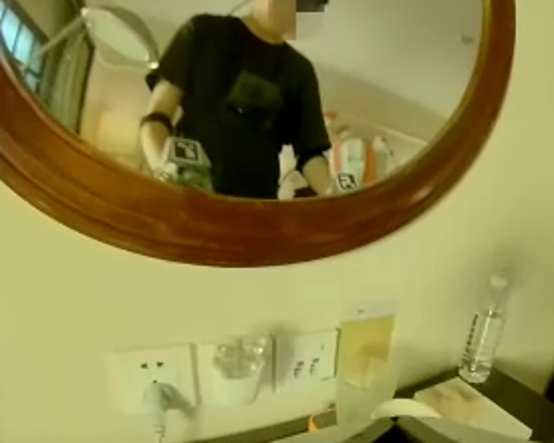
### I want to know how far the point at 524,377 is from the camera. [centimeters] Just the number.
66.5

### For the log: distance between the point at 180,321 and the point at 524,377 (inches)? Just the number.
39.8

